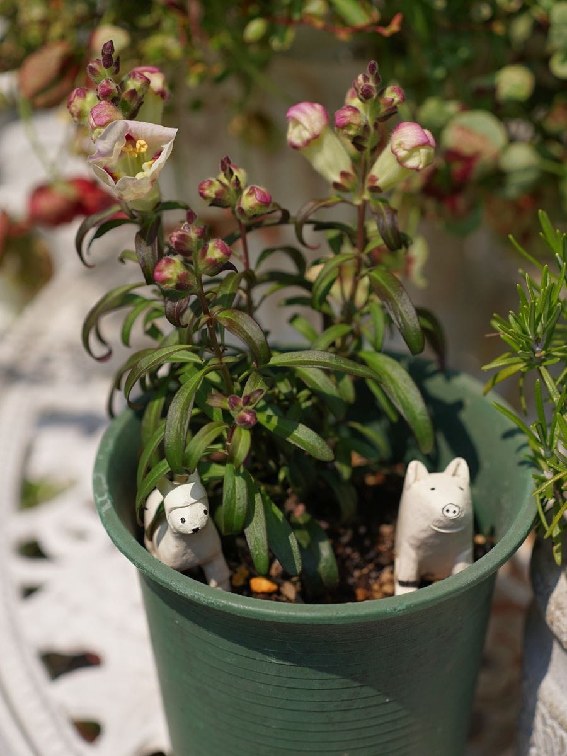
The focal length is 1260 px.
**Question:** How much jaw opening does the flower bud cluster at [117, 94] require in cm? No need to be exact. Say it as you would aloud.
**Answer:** Three centimetres

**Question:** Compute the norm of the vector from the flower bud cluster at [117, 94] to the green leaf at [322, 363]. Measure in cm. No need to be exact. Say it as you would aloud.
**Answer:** Eleven centimetres

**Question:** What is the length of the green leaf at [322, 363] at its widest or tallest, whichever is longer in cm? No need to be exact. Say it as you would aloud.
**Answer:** Four centimetres

